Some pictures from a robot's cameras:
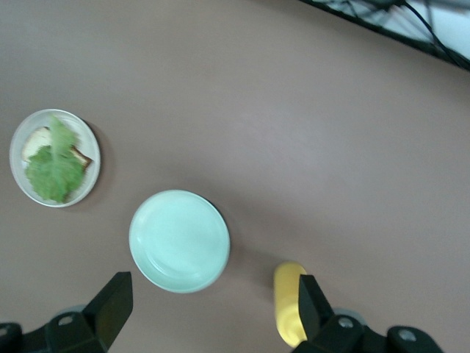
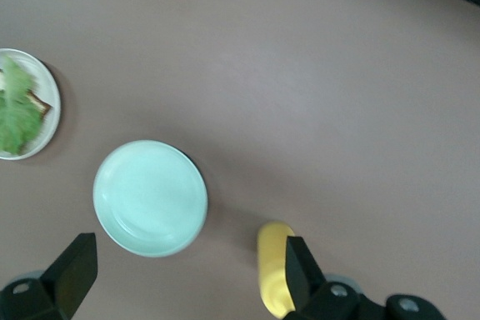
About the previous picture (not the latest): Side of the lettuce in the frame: left.
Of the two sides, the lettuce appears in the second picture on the left.
